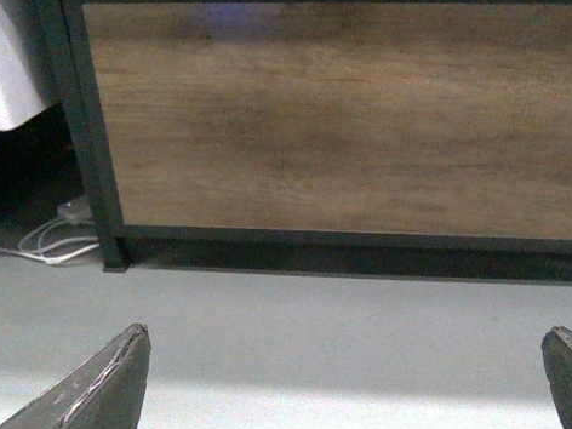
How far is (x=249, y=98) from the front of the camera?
2.624 ft

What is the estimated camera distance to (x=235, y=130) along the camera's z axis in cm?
82.9

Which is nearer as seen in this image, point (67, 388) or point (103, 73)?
point (67, 388)

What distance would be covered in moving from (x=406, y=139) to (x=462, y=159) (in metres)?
0.10

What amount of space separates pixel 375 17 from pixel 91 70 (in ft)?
1.54

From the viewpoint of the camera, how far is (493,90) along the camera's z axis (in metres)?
0.75

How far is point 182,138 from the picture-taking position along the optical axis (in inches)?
33.41

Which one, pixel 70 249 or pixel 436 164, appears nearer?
pixel 436 164

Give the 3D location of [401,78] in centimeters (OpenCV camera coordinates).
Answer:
(18.2, -21.3, 75.8)

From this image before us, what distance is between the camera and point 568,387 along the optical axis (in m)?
0.09

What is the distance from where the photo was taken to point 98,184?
3.036 feet

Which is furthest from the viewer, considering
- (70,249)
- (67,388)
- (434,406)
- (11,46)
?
(70,249)

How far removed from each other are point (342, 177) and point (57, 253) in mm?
686

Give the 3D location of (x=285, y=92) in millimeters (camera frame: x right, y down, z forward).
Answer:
(0, -196, 788)

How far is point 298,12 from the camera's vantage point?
73.0 cm

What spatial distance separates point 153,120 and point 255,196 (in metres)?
0.22

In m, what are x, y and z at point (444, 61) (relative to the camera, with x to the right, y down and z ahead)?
(0.243, -0.235, 0.740)

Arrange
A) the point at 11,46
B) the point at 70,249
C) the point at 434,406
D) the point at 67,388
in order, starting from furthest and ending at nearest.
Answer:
the point at 70,249 > the point at 11,46 > the point at 434,406 > the point at 67,388

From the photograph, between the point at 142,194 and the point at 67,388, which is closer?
the point at 67,388

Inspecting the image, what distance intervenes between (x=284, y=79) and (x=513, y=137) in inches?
15.24

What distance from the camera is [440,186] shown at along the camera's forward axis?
2.757 ft

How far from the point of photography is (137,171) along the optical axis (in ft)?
2.92

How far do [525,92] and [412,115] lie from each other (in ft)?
0.58
